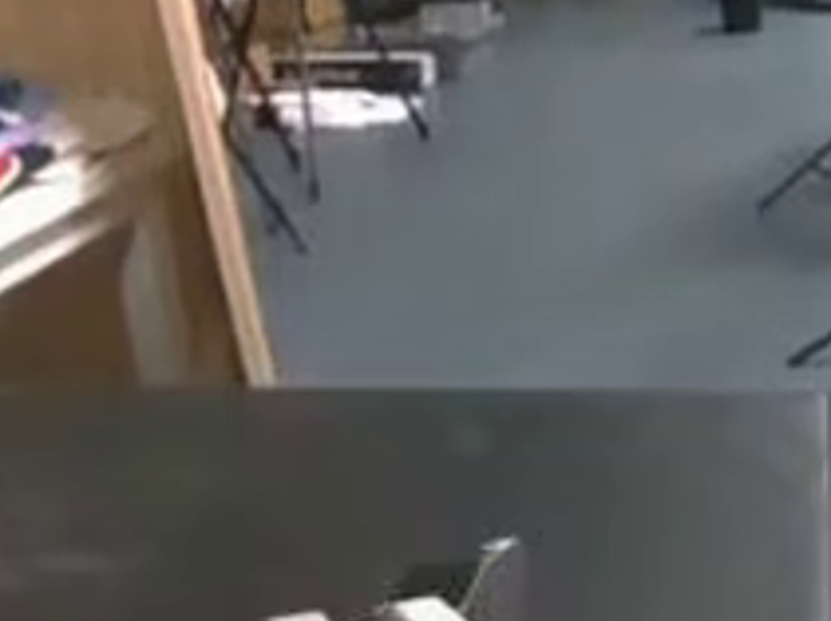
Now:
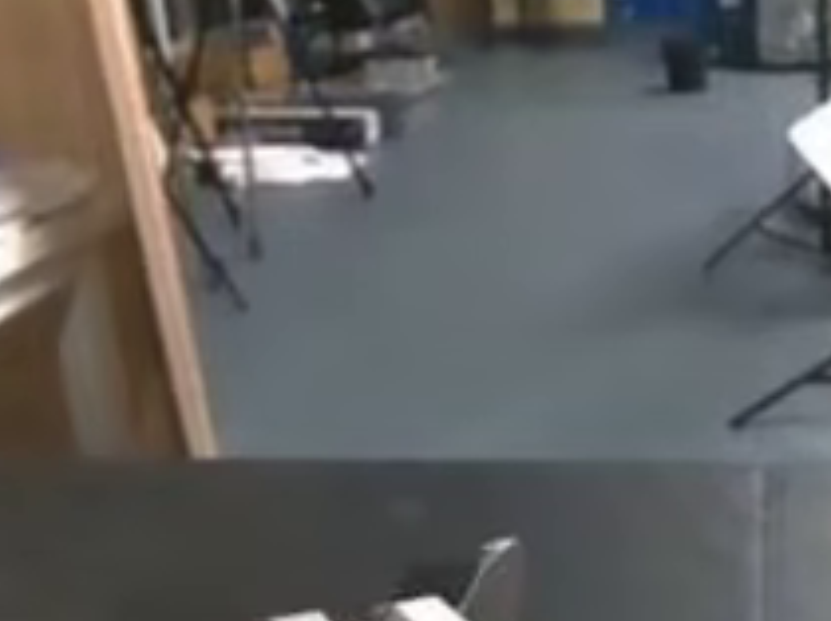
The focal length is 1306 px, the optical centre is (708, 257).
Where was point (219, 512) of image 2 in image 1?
[279, 443]
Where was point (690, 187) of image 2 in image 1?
[746, 128]
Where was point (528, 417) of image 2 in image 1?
[585, 357]
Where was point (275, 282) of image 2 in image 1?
[334, 223]
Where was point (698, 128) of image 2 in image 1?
[753, 69]
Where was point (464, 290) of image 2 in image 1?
[521, 232]
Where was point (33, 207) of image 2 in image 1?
[92, 145]
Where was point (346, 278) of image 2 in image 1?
[404, 221]
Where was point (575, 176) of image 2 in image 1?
[631, 117]
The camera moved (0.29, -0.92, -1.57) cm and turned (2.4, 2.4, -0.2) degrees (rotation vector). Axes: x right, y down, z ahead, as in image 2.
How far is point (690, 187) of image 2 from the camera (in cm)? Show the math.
Same point in image 1: (746, 128)
Lens distortion: small
Corrected for the turn = (746, 128) rotated by (-2.4, -2.4, 0.2) degrees = (692, 183)
Shift in y = 183 - 187 = -4 px, too small to triangulate
Depth ≈ 438.4 cm
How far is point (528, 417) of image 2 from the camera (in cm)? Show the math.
Same point in image 1: (585, 357)
Lens distortion: small
Corrected for the turn = (585, 357) rotated by (-2.4, -2.4, 0.2) degrees = (528, 412)
Shift in y = 412 - 417 = -5 px, too small to triangulate
Depth ≈ 268.3 cm
